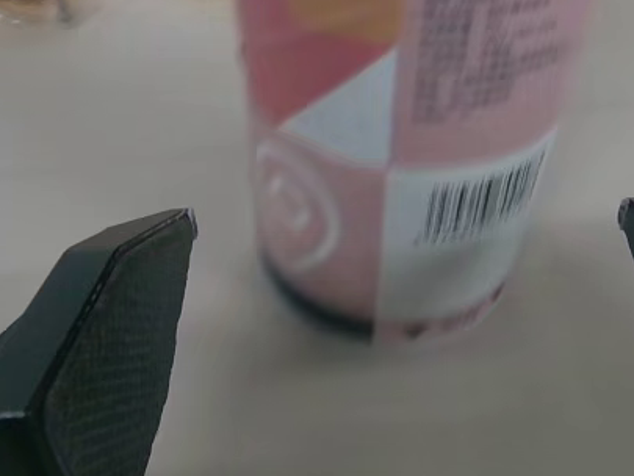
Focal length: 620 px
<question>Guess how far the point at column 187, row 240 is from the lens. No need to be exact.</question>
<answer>10 cm.</answer>
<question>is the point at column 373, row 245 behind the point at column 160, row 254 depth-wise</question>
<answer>Yes.</answer>
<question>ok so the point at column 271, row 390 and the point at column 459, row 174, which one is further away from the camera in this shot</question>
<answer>The point at column 271, row 390.</answer>
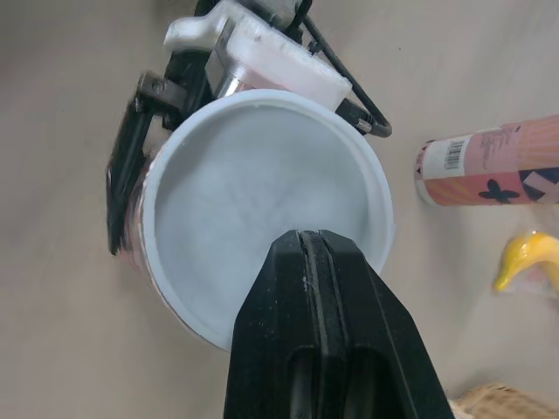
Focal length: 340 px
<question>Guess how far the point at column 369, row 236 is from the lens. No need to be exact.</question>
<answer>11 cm.</answer>
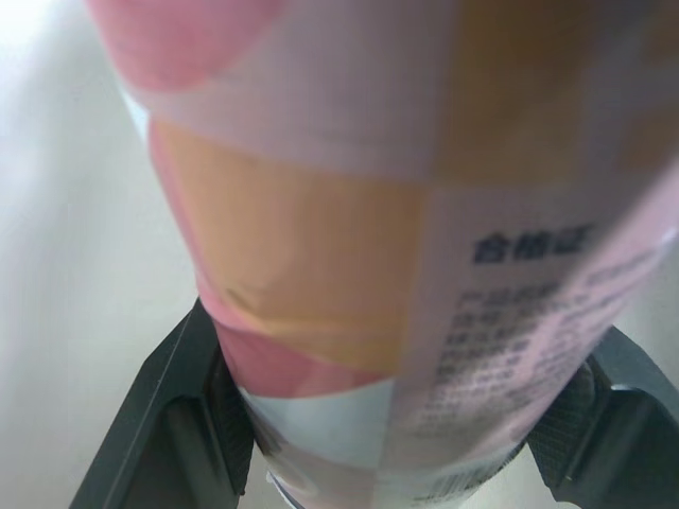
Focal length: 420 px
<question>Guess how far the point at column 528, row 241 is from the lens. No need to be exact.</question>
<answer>5 cm.</answer>
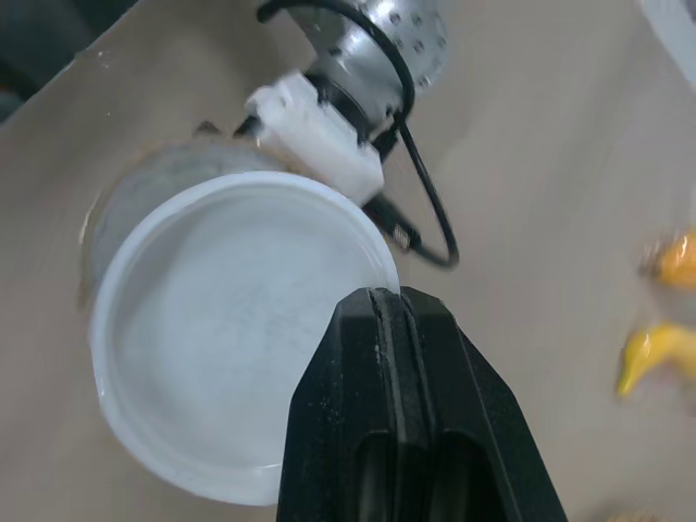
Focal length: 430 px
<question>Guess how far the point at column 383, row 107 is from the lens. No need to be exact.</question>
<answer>21 cm.</answer>
